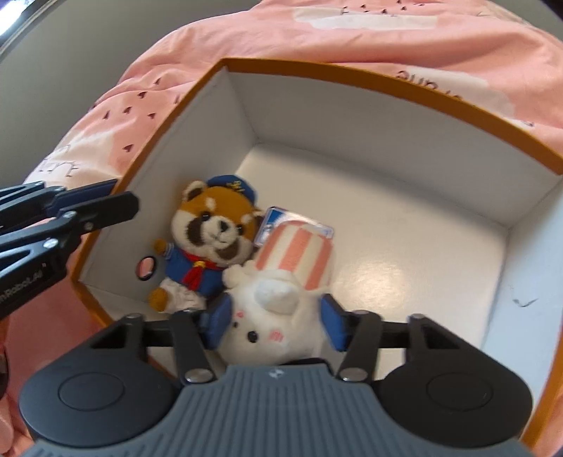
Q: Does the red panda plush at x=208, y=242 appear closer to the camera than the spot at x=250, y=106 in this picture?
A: yes
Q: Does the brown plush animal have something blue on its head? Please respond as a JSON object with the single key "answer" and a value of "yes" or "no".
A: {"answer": "yes"}
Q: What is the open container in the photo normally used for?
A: Storing or holding items
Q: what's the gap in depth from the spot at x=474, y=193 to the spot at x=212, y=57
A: ~0.153 metres
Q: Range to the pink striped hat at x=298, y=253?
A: ~0.139 metres
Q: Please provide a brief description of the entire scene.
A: A black gripper is positioned over an open box with a white interior and a brown rim. Inside the box are a brown and white plush animal in blue clothing and a pale plush toy with a pink and white striped top, with a partly hidden blue and silver item behind them. The box rests on pink patterned fabric.
